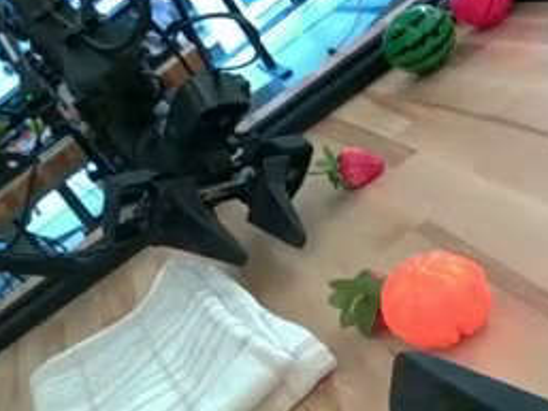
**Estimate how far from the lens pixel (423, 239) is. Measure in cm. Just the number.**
47.5

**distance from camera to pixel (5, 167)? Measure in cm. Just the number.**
189.4

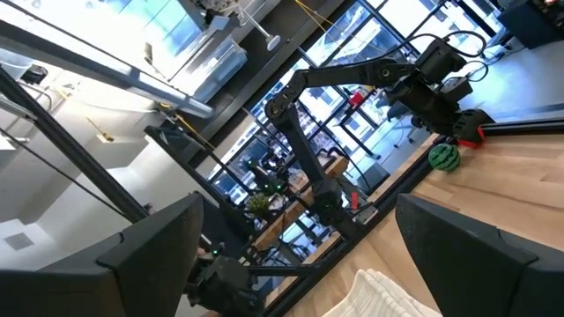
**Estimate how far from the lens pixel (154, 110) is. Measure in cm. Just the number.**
401.7

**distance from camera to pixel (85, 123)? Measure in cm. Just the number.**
309.1

